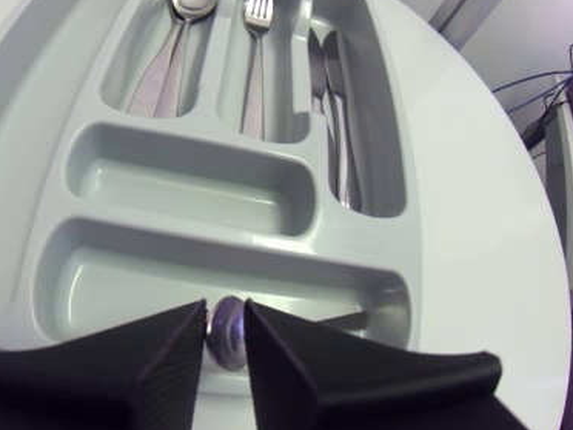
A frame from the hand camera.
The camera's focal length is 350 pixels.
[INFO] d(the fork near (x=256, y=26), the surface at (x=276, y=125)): 12 centimetres
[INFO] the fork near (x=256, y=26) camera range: 29 centimetres
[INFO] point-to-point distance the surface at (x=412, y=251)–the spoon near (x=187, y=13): 26 centimetres
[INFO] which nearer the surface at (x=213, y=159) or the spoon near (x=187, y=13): The surface at (x=213, y=159)
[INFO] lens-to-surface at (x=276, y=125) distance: 24 centimetres
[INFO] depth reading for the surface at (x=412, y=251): 19 centimetres
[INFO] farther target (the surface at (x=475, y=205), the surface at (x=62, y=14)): The surface at (x=475, y=205)
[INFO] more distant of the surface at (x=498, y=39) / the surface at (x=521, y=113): The surface at (x=521, y=113)
